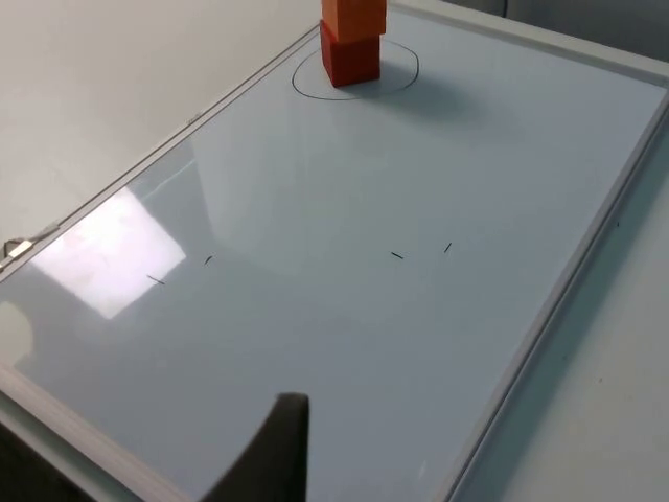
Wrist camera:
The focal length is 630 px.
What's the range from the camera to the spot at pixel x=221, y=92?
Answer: approx. 67.0 centimeters
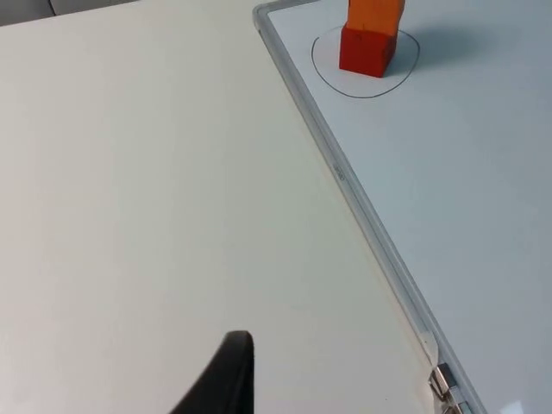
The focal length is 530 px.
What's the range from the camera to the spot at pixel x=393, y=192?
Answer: approx. 49.3 centimeters
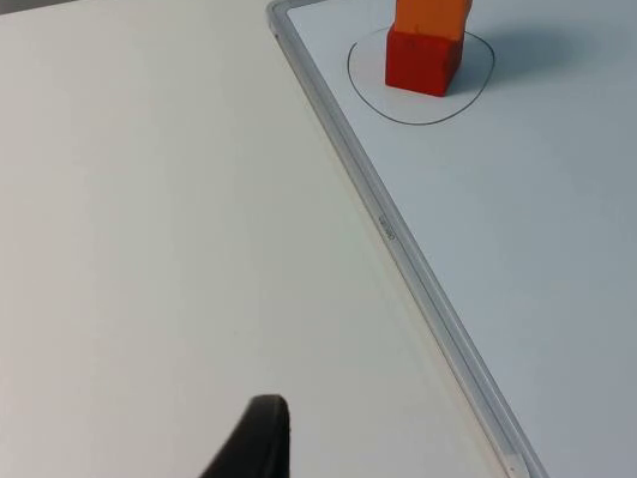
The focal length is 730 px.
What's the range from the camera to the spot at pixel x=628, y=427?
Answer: approx. 40.9 centimeters
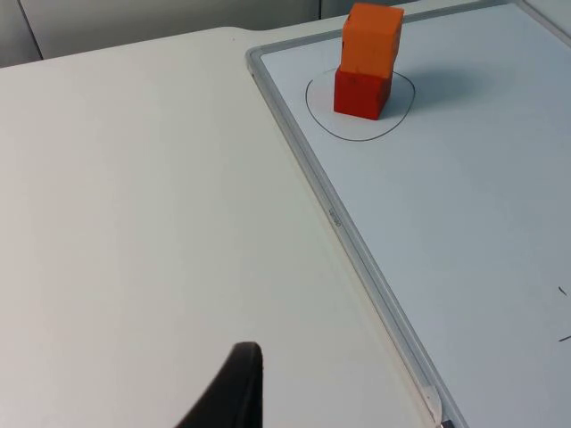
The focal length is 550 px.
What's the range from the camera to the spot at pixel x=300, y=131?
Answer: approx. 59.1 centimeters
